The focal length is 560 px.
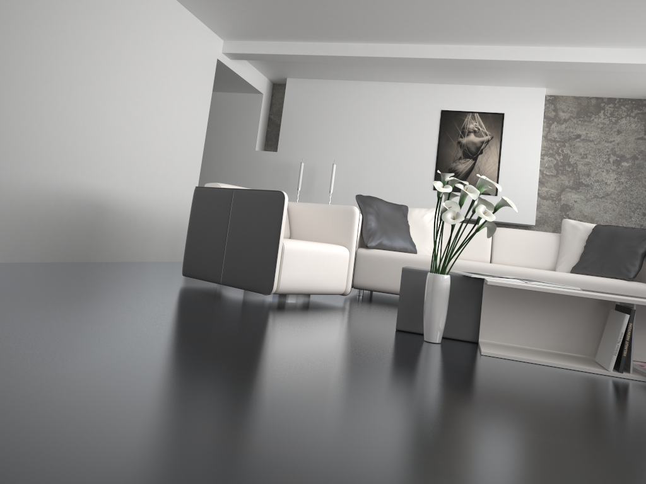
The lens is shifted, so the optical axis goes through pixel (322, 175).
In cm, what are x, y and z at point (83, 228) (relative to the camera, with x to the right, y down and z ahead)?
(-188, 42, 435)

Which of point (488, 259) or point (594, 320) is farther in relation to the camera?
point (488, 259)

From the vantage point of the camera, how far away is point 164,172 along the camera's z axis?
5.38 metres

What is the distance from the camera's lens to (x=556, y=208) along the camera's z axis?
660cm

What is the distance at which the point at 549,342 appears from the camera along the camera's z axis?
257cm

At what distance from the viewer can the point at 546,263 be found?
4.58m

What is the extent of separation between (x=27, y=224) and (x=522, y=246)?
12.5ft

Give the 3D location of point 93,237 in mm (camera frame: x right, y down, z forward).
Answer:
(-1850, 503, 4469)

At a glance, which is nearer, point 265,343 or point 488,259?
point 265,343

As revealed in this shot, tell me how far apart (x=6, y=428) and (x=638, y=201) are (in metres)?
6.83

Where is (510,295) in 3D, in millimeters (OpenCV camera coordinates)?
(891, 570, 2638)

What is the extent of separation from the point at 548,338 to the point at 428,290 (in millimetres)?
604

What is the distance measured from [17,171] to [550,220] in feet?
18.3

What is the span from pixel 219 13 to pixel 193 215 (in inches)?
102

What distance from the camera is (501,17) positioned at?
4.83 meters

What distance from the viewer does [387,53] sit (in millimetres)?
5759

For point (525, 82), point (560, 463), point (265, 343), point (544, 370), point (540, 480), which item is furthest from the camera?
point (525, 82)

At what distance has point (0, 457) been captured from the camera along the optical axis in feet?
2.86

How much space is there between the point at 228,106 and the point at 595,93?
183 inches

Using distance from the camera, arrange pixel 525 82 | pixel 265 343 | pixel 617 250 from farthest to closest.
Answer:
1. pixel 525 82
2. pixel 617 250
3. pixel 265 343

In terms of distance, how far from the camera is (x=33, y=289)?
2.65 m

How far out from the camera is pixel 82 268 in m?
3.92

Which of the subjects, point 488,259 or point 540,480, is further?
point 488,259
